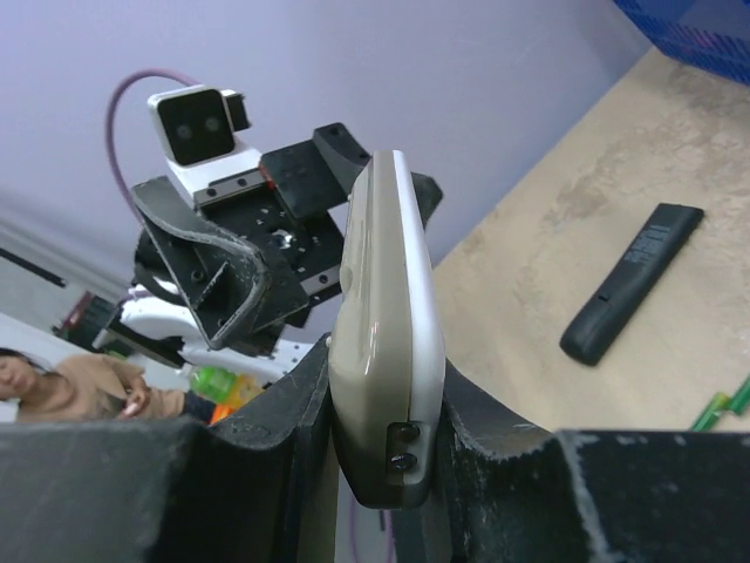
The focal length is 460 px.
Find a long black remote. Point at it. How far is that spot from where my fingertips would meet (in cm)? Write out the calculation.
Where the fingertips would meet: at (379, 344), depth ≈ 14.9 cm
Long black remote: at (611, 307), depth ≈ 44.3 cm
Forward = object depth − fingertip depth = 44.3 − 14.9 = 29.4 cm
Right of the fingertips ≈ 22.0 cm
Down from the fingertips ≈ 0.1 cm
Straight-line distance = √(forward² + right² + down²) = √(29.4² + 22.0² + 0.1²) = 36.7 cm
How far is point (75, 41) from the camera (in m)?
0.582
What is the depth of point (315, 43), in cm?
61.8
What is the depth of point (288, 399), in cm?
9.1
